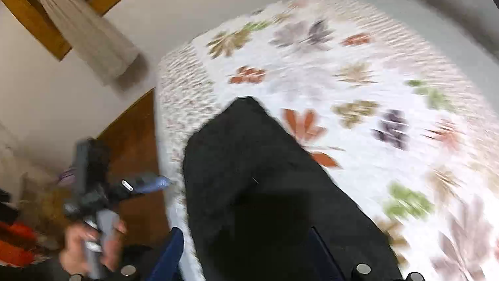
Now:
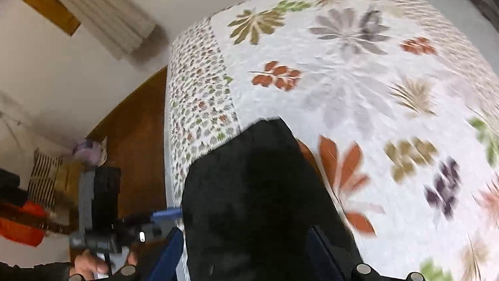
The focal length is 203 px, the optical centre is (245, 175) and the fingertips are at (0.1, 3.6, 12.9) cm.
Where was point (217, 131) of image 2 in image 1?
[205, 117]
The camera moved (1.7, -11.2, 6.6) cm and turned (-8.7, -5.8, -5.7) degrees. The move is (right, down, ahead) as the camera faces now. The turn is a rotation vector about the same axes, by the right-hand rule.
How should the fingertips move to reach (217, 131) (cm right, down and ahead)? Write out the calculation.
In image 1: (205, 117)
Lens distortion: small
Corrected for the turn = (205, 117) rotated by (8.7, 5.8, 5.7) degrees = (232, 80)
Shift in y = 80 - 131 = -51 px
Pixels from centre = 80 - 175 = -95 px
Depth = (focal length * move down - pixels from centre * move ahead) / shift = (203 * (-11.2) - (-95) * 6.6) / (-51) = (-2273.6 - (-627)) / (-51) = -1646.6 / (-51) = 32.3 cm
Right of the camera = (x - centre x) * depth / focal length = (217 - 245) * 32.3 / 203 = -4.5 cm
Down from the camera = (y - centre y) * depth / focal length = (131 - 175) * 32.3 / 203 = -7.0 cm
Offset = (right, down, depth) - fingertips = (-4.5, -7.0, 32.3) - (0.1, 3.6, 12.9) = (-4.6, -10.6, 19.4) cm
Would the fingertips close on that exact spot? no
